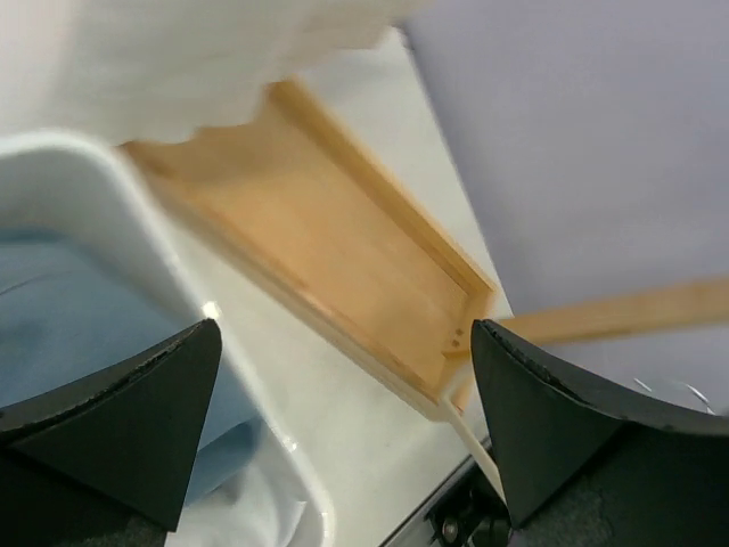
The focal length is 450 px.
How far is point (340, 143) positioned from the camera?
0.600 meters

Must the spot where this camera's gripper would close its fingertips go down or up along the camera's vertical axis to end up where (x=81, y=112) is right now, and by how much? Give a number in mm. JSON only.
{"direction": "up", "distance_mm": 128}

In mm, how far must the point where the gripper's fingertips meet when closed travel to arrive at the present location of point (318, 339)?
417

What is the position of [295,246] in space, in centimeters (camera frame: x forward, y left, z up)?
(55.9, 8.3, 3.9)

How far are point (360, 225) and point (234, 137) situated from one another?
20.3 centimetres

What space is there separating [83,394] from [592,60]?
779mm

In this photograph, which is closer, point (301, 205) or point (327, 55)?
point (327, 55)

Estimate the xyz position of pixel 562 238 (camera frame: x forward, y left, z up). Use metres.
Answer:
(0.776, -0.348, 0.069)

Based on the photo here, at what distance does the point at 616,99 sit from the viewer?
0.655 meters

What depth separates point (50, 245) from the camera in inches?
12.79

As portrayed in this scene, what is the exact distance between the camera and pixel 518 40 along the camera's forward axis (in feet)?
2.361

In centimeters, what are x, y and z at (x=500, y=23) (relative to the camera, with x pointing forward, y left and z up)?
(73.0, -22.8, 42.0)

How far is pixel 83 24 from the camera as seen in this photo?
23.5 centimetres

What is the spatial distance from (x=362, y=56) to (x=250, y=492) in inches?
26.05

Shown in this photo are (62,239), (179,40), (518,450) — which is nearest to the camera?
(518,450)

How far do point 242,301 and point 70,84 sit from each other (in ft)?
0.913

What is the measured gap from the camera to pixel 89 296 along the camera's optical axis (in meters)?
0.257

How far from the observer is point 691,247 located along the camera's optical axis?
64.9 cm

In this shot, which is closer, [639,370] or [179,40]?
[179,40]

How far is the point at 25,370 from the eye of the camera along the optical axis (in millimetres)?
233

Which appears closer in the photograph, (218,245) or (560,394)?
(560,394)

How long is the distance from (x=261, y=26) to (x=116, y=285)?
18.4 cm

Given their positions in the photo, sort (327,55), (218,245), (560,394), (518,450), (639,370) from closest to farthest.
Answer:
(560,394) → (518,450) → (327,55) → (218,245) → (639,370)

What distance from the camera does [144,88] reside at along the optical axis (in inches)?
11.24

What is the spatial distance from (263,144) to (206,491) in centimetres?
41.2

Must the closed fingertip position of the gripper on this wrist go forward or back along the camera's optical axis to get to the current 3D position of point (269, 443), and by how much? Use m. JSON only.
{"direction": "forward", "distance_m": 0.175}

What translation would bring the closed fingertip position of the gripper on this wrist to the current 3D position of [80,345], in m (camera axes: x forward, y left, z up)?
(0.093, 0.149, -0.020)
